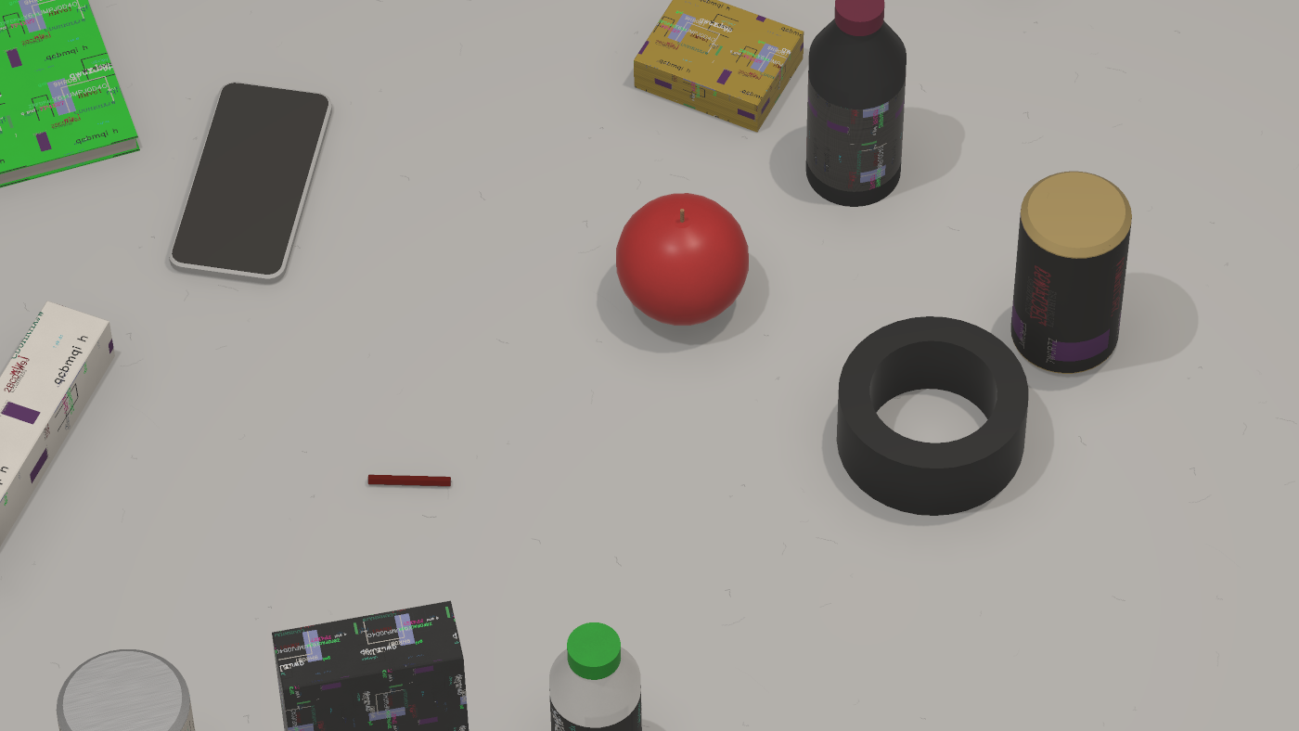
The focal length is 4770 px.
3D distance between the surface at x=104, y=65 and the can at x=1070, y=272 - 0.65 meters
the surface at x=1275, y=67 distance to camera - 3.06 meters
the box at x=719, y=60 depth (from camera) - 3.03 meters
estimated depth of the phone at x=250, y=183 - 2.99 meters
